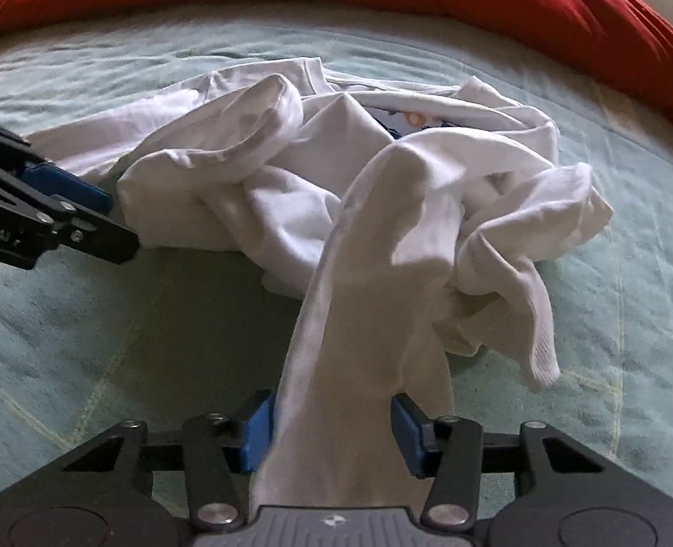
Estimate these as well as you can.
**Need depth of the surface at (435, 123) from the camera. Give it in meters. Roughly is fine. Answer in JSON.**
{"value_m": 0.31}

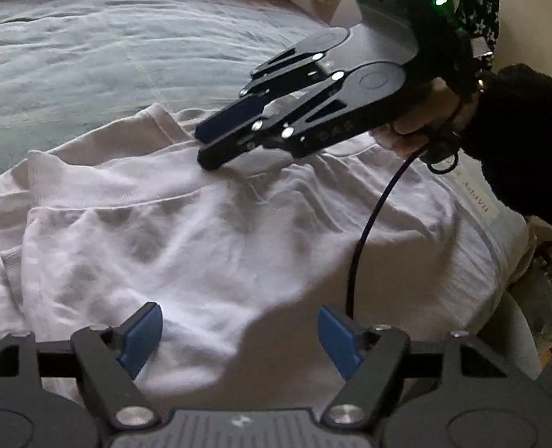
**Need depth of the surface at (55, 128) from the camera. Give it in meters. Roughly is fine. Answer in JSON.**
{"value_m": 0.22}

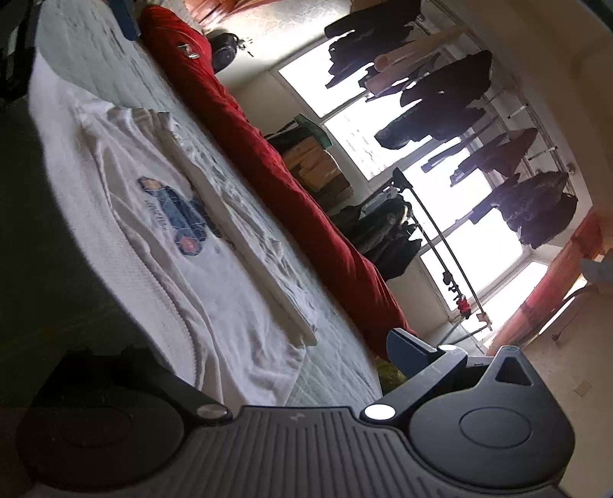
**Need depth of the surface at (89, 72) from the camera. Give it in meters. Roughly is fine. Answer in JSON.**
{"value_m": 0.26}

